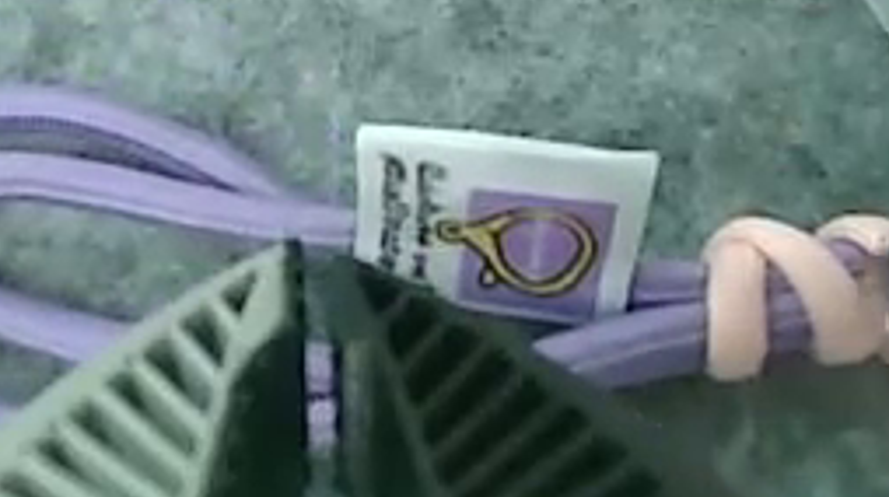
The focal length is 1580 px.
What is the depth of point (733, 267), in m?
0.16
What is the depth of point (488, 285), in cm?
15.5
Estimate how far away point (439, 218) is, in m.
0.15
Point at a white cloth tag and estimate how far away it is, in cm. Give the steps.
Pixel: (526, 225)
Edge pixels: (360, 208), (642, 241)
Apparent span = sqrt((642 - 360)^2 + (241 - 208)^2) = 284 px
True span ≈ 2.7 cm
Depth = focal length * true span / apparent span = 1580 * 2.7 / 284 = 15.0 cm
